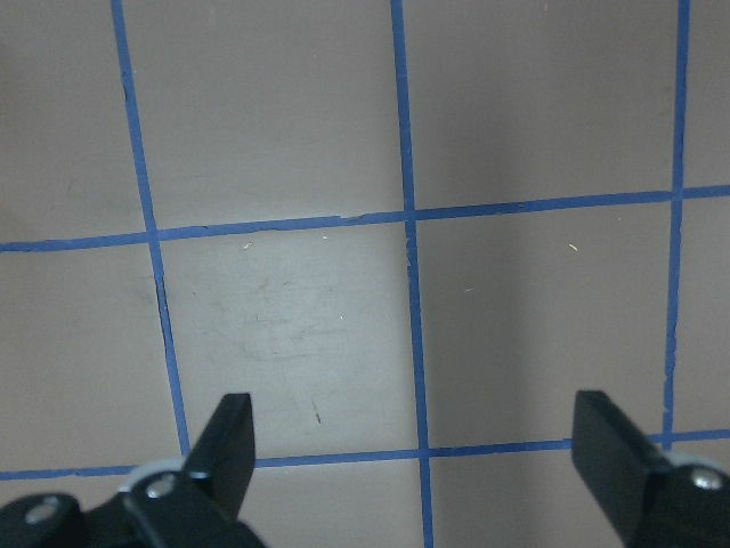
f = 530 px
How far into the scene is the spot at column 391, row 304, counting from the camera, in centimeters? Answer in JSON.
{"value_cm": 50.4}
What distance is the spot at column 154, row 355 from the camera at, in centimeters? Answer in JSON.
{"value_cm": 51.9}
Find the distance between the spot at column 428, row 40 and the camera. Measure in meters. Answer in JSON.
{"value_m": 0.456}
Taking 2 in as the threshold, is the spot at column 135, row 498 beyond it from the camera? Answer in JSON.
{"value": true}
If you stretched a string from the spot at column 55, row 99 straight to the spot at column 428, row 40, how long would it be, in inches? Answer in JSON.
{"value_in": 13.1}
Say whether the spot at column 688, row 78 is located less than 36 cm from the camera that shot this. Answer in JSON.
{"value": false}
